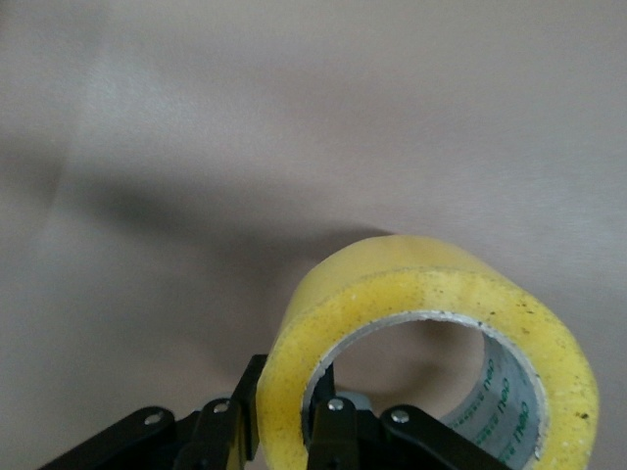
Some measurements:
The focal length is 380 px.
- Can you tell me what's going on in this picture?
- A black robotic gripper is holding a roll of yellowish packing tape by its rim above a plain greyish surface.
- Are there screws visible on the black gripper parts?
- Yes, there are.
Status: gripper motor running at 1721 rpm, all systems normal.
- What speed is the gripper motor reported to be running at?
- 1721 rpm
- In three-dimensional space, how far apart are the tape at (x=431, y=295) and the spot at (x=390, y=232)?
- Approx. 7.1 centimeters.
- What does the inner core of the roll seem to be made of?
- It seems to be made of cardboard.
